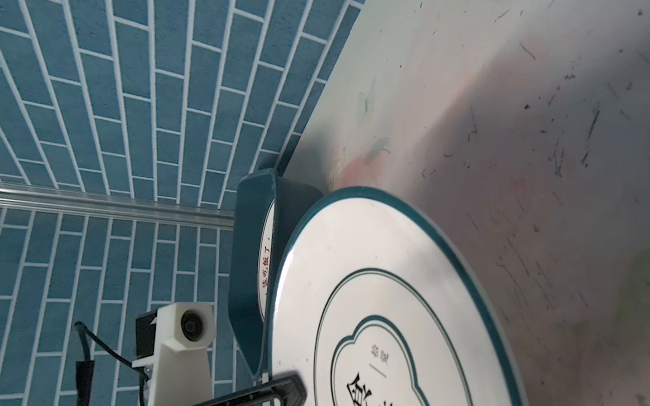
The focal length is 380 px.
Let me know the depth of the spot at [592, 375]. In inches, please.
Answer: 5.8in from the camera.
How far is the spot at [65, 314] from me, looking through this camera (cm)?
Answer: Roughly 75.4cm.
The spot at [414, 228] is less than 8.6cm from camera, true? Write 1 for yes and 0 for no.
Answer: 0
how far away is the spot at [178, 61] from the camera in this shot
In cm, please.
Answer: The depth is 57.3cm.
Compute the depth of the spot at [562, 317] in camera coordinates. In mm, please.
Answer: 167mm, roughly.
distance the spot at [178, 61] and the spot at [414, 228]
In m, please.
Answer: Estimated: 0.534m.
